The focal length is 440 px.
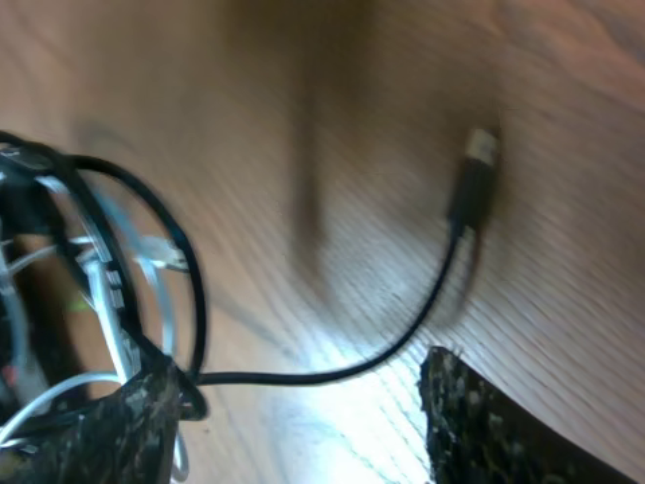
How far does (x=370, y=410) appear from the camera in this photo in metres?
0.217

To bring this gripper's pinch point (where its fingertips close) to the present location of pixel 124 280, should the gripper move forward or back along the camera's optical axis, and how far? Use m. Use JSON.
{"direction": "forward", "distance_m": 0.026}

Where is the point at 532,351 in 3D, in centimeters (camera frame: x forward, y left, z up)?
(17.9, -8.3, -4.3)

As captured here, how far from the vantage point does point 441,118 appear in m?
0.200

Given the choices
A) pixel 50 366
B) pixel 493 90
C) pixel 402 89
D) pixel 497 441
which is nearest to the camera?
pixel 497 441

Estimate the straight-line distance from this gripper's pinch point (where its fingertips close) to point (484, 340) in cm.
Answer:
12.1

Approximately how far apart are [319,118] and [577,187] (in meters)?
0.126

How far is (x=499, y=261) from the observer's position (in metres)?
0.186

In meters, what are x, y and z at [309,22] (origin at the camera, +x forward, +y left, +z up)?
(0.240, 0.007, 0.122)

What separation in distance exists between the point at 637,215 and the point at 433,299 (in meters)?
0.081

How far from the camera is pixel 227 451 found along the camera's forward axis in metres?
0.270

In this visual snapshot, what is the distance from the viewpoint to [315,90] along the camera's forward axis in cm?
23.8

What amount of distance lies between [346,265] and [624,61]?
0.453ft

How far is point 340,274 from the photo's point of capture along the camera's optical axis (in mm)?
228

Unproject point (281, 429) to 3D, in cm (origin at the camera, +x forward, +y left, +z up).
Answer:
(24.6, 2.4, -10.7)

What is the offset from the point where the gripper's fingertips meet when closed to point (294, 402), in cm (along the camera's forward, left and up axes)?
(14.7, 0.8, -5.5)

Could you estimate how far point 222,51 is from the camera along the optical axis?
0.278 metres

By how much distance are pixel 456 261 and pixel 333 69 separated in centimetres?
11.9

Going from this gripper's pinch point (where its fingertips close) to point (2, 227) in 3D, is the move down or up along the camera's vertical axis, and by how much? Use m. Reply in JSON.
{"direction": "up", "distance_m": 0.039}

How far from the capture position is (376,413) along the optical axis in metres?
0.215

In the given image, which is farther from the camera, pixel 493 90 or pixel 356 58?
pixel 356 58

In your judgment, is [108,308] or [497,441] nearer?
[497,441]

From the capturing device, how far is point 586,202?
17.0 centimetres

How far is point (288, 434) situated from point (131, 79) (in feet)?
0.941

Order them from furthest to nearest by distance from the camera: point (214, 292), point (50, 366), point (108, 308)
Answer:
point (50, 366) → point (214, 292) → point (108, 308)

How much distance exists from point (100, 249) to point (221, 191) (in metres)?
0.162

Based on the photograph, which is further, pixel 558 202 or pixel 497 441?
pixel 558 202
